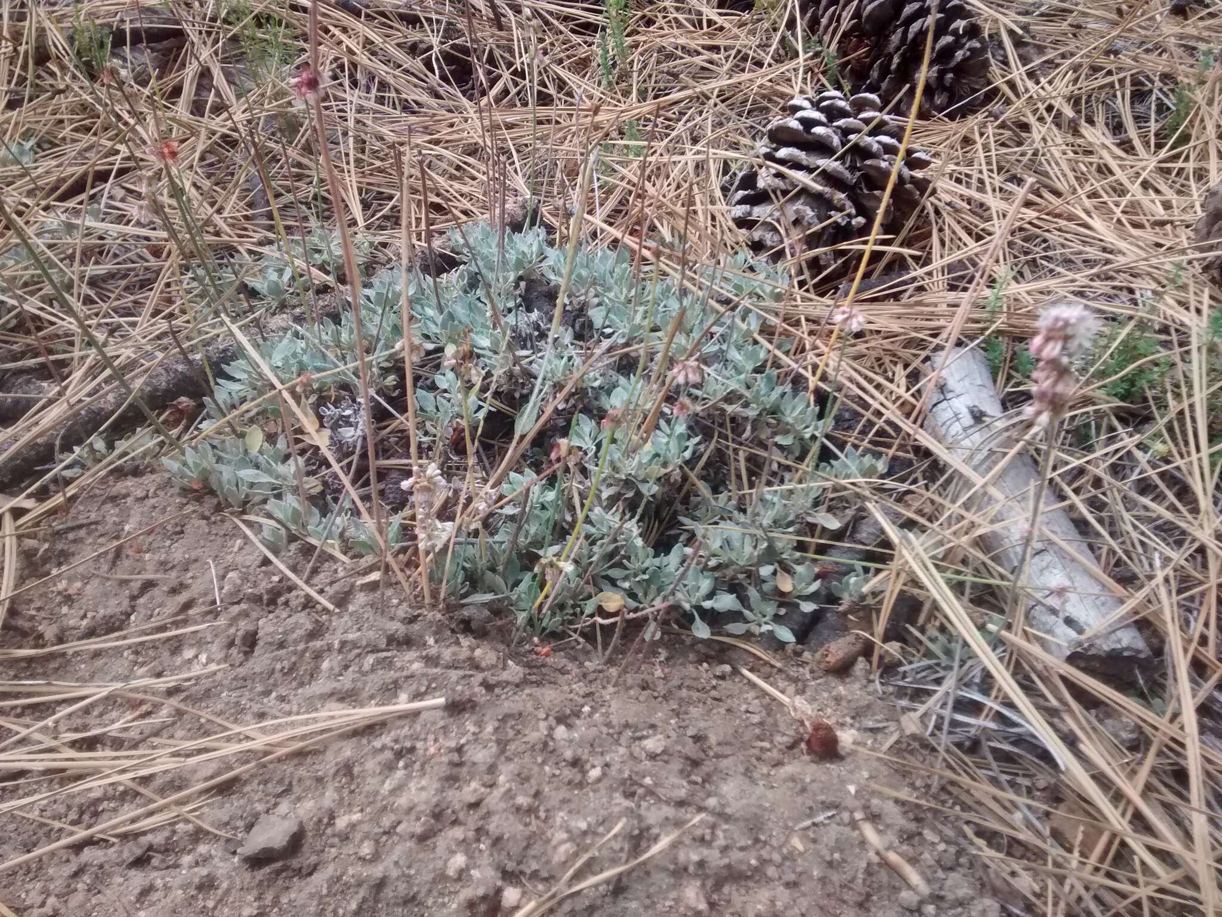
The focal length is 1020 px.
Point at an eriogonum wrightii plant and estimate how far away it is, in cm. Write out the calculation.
Position in the image: (578, 460)
Edge pixels: (221, 387), (867, 474)
Apparent span = sqrt((867 - 221)^2 + (474 - 387)^2) = 652 px
Physical span: about 28.5 cm
Depth = focal length * physical span / apparent span = 1020 * 28.5 / 652 = 44.6 cm
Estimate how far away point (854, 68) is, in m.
0.692
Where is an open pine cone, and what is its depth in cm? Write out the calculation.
Position in the image: (826, 179)
Edge pixels: (743, 230), (904, 122)
Apparent span = sqrt((904 - 743)^2 + (230 - 122)^2) = 194 px
Physical span: about 10.7 cm
Depth = focal length * physical span / apparent span = 1020 * 10.7 / 194 = 56.3 cm
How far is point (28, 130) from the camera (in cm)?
62.5
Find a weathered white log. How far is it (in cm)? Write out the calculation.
Position in the image: (1008, 521)
Edge pixels: (935, 354), (1111, 673)
Apparent span = sqrt((1111 - 935)^2 + (673 - 354)^2) = 364 px
Physical span: about 14.5 cm
Depth = focal length * physical span / apparent span = 1020 * 14.5 / 364 = 40.6 cm
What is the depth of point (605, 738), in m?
0.357
